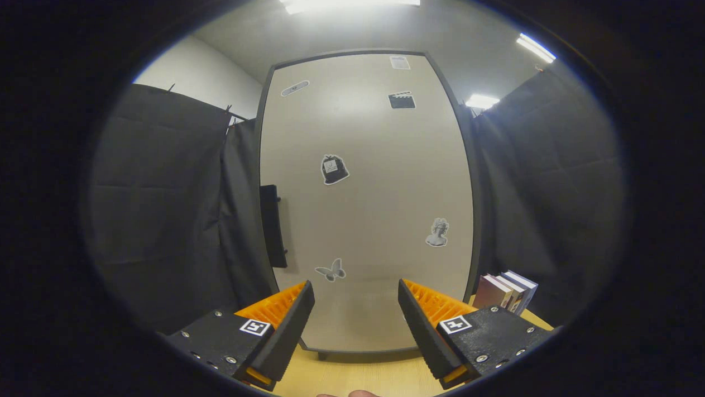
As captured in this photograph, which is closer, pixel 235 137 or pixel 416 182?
pixel 416 182

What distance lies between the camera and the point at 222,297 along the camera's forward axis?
0.669m

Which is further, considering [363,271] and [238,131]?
[238,131]

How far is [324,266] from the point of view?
0.882 feet

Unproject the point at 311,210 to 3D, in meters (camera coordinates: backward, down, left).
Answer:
(-0.274, 0.020, 0.063)

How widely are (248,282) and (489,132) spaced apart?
5.497 ft

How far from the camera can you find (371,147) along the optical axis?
26.8 cm

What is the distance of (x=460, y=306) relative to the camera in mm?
82

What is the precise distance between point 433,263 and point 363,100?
1.080 ft

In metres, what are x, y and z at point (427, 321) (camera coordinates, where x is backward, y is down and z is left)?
(-0.076, 0.082, -0.043)

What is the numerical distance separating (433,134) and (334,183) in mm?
182

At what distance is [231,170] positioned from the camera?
3.176ft

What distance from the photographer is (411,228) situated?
0.843ft

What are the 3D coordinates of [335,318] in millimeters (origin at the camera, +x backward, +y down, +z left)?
(-266, 251, 33)

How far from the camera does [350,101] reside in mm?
274

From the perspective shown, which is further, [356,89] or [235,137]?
[235,137]

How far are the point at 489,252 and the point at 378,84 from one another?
1.057 metres

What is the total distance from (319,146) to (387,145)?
0.106 metres

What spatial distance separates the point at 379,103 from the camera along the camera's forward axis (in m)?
0.269

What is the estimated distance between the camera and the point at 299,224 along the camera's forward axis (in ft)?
0.904

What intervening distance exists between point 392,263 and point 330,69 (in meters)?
0.431
